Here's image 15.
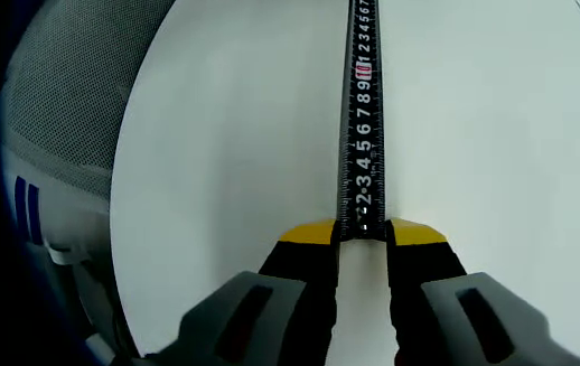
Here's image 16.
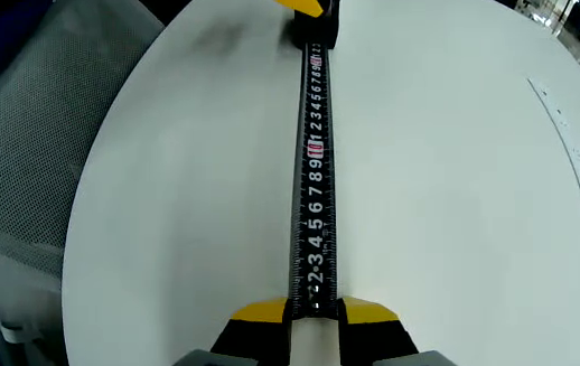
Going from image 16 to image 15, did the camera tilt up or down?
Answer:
down
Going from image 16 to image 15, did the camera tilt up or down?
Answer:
down
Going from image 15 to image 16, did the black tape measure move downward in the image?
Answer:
yes
